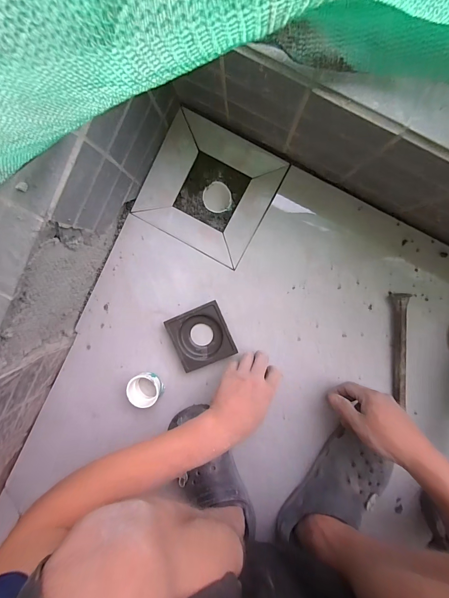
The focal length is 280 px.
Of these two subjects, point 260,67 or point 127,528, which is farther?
point 260,67

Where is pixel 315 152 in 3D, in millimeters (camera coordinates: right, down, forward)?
(126, -207, 405)

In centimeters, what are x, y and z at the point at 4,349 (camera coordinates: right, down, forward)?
(-28.3, 6.4, 34.7)

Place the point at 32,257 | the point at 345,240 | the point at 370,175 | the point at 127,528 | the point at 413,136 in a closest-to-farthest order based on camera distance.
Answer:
the point at 127,528
the point at 413,136
the point at 32,257
the point at 370,175
the point at 345,240

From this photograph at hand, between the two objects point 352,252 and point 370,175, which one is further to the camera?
point 352,252

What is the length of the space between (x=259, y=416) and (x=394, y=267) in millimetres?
322

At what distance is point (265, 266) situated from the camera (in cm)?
48.9

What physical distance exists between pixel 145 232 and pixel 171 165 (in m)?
0.119

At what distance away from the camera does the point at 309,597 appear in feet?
1.031

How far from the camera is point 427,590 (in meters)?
0.247

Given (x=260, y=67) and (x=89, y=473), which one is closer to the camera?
(x=260, y=67)

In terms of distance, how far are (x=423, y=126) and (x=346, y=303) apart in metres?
0.272

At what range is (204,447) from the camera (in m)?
0.372

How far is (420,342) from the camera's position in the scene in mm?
490

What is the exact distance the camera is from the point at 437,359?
49.6 centimetres

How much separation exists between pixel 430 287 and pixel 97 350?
583mm

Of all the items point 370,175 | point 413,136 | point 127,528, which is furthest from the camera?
point 370,175

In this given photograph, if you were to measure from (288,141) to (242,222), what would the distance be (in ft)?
0.443

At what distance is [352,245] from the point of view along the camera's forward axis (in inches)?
18.81

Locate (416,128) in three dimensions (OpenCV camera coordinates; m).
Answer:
(0.181, -0.162, 0.279)

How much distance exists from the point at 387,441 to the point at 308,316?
204 mm

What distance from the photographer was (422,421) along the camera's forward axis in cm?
50.7

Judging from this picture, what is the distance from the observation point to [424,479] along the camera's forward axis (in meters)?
0.351
